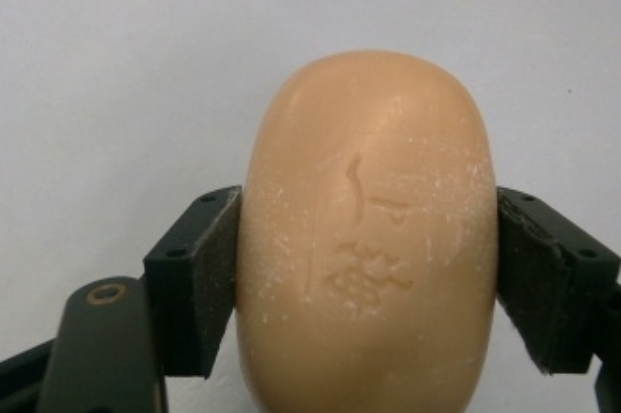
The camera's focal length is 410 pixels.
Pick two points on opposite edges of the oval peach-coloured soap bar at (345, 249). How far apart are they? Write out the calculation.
Actual size ≈ 5.5 cm
Edges: (238, 246), (495, 254)
Size in the image = √((495 − 238)² + (254 − 246)²) = 257 px
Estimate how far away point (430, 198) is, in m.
0.080
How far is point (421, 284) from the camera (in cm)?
7.7
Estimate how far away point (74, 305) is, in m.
0.069
